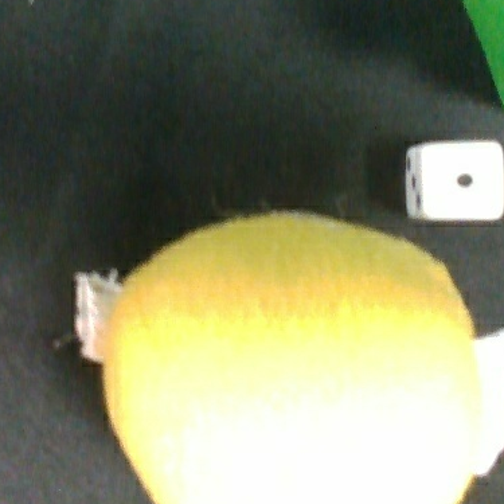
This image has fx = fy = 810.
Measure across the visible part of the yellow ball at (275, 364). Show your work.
True span ≈ 6.4 cm
Edge pixels: (102, 364), (477, 364)
Span in pixels = 477 − 102 = 375 px
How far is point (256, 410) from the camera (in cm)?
12.3
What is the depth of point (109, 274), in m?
0.182
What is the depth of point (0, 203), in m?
0.185
